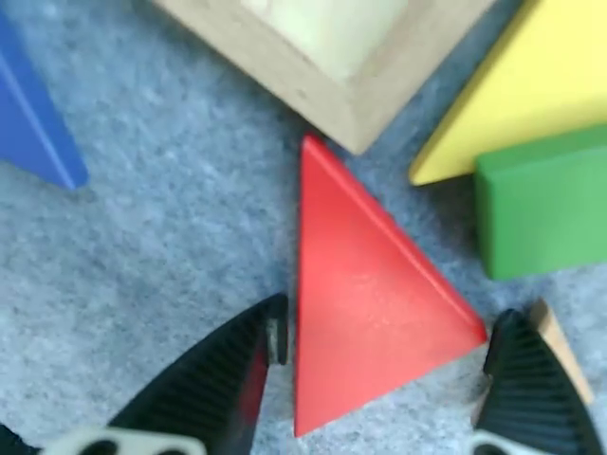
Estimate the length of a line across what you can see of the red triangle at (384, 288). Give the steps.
Physical span ≈ 3.8 cm
Opposite edges: (299, 286), (454, 290)
Apparent span = √((454 − 299)² + (290 − 286)²) = 155 px
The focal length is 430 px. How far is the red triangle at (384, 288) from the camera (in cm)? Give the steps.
Distance = focal length × physical span ÷ apparent span = 430 × 3.8 ÷ 155 = 10.5 cm
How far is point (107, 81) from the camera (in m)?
0.092
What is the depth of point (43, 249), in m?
0.113
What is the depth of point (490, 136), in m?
0.086
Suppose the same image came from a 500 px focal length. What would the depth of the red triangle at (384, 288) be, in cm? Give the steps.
Distance = focal length × physical span ÷ apparent span = 500 × 3.8 ÷ 155 = 12.3 cm
